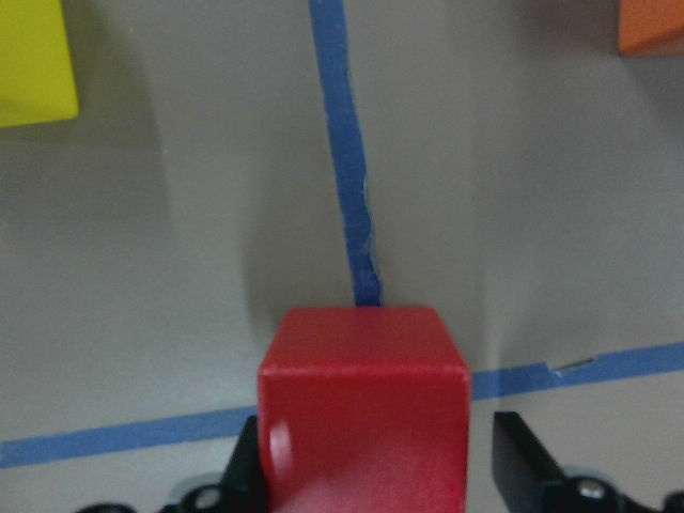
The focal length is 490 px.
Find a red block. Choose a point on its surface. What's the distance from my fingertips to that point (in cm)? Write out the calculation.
Where the fingertips would meet: pixel (381, 438), depth ≈ 16.0 cm
Red block: pixel (364, 387), depth ≈ 11.1 cm
Forward = object depth − fingertip depth = 11.1 − 16.0 = -4.9 cm
Right of the fingertips ≈ -0.7 cm
Down from the fingertips ≈ -3.0 cm
Straight-line distance = √(forward² + right² + down²) = √((-4.9)² + (-0.7)² + (-3.0)²) = 5.8 cm
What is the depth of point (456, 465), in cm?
11.4
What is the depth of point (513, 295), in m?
0.158
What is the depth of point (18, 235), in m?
0.156
